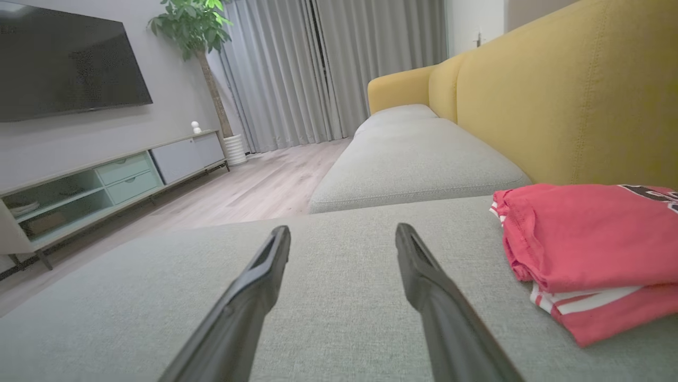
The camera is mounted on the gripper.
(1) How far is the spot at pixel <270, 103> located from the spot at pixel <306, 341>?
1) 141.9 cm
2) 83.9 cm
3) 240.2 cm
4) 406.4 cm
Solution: 4
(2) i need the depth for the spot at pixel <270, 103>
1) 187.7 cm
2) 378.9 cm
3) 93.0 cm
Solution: 2
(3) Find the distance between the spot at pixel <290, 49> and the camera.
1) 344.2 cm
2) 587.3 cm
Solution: 1
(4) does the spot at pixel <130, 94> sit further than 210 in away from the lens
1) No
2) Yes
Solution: 1
